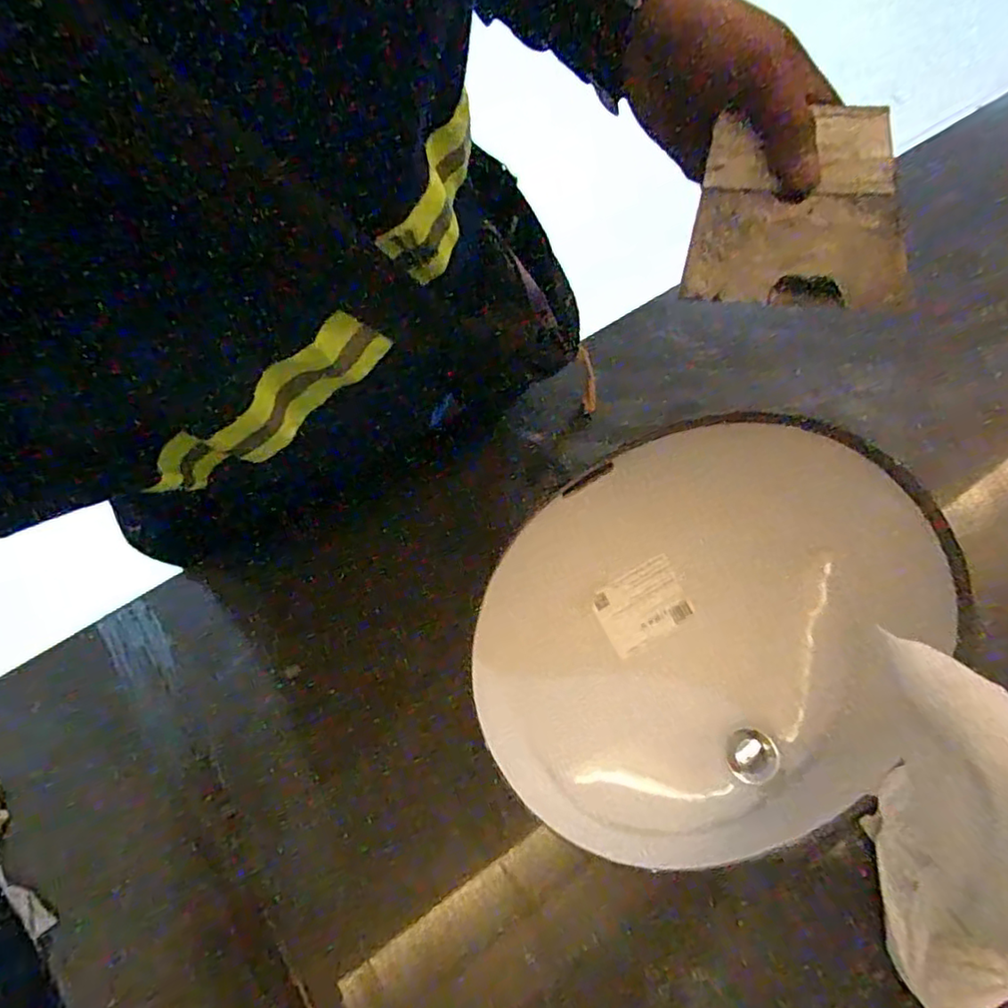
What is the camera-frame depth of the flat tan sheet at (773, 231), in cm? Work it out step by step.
Edges: (685, 260), (907, 260)
Real size across the line of sight ≈ 11.0 cm
Apparent size = 907 - 685 = 222 px
Focal length ≈ 630 px
Distance = focal length * real size / apparent size = 630 * 11.0 / 222 = 31.2 cm
